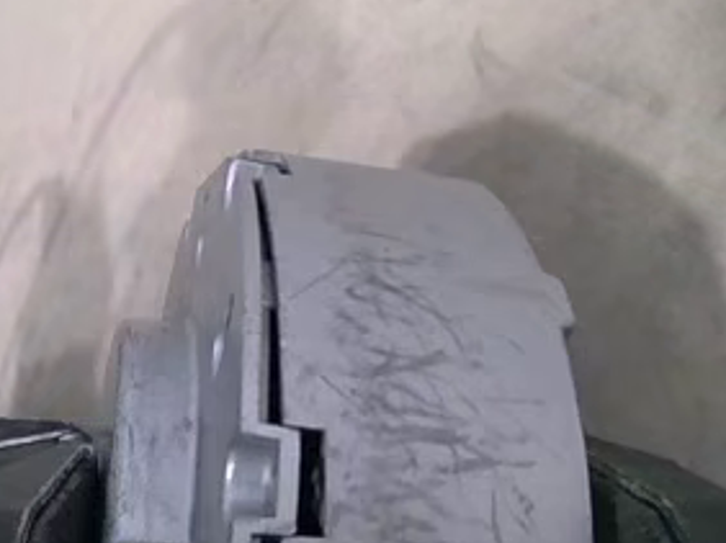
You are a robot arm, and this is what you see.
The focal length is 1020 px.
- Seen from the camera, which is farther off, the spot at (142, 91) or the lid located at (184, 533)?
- The spot at (142, 91).
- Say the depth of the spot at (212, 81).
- About 20.9 cm.
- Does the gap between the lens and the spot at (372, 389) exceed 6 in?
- No.
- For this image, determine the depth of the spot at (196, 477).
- About 8.6 cm.
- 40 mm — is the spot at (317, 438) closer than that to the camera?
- No.
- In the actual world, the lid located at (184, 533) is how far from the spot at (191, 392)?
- About 1.6 cm.
